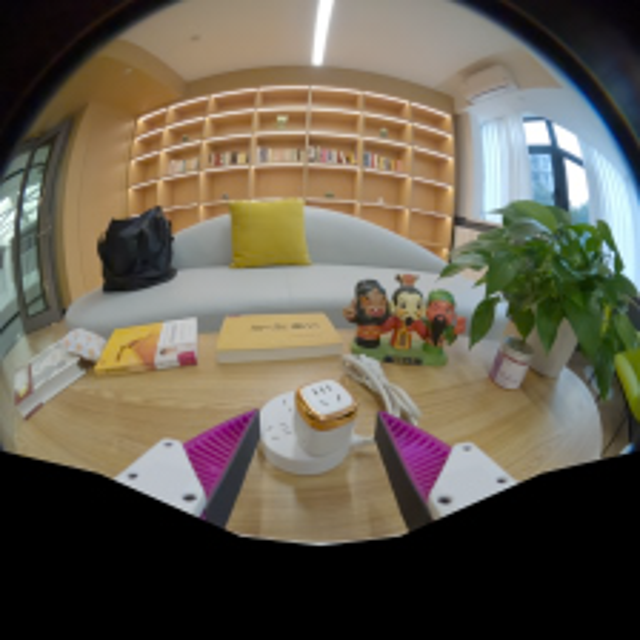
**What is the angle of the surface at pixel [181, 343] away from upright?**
88 degrees

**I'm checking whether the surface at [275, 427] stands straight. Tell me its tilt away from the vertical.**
88 degrees

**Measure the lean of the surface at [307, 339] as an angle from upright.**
87 degrees

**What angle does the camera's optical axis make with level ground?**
25 degrees

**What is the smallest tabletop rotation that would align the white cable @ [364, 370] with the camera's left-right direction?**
62 degrees

